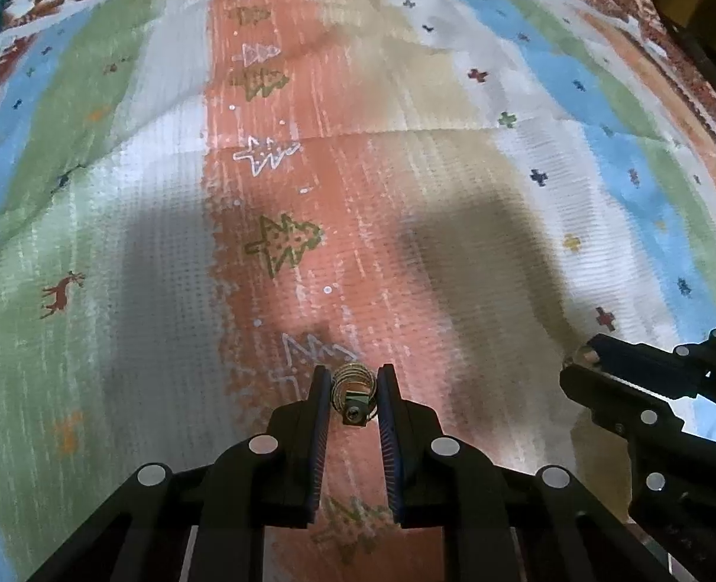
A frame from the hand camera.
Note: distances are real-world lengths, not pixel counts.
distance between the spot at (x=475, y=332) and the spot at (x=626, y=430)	4 in
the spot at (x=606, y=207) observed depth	9 in
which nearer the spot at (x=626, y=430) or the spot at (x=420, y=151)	the spot at (x=626, y=430)
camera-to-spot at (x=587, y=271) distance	8 in
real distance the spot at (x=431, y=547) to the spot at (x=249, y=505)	5 in
